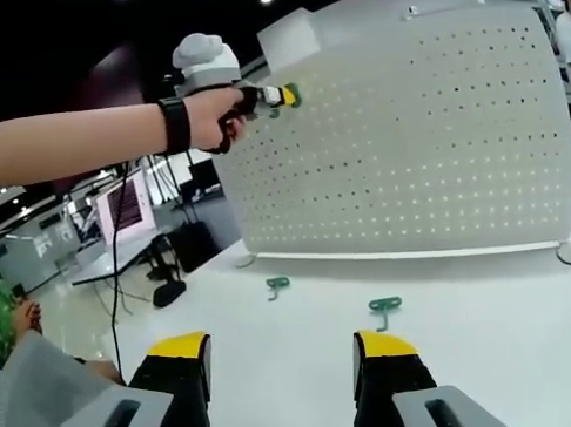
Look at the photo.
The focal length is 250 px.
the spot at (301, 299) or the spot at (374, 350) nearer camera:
The spot at (374, 350).
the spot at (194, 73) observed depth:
23 cm.
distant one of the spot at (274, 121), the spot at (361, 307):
The spot at (274, 121).
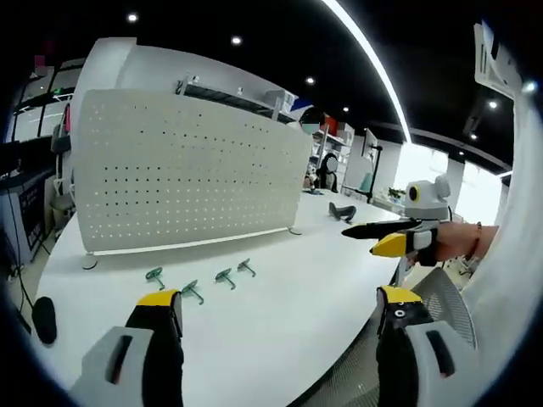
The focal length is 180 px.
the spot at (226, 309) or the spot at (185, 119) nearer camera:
The spot at (226, 309).
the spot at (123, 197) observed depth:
28 cm.
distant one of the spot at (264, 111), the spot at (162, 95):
The spot at (264, 111).
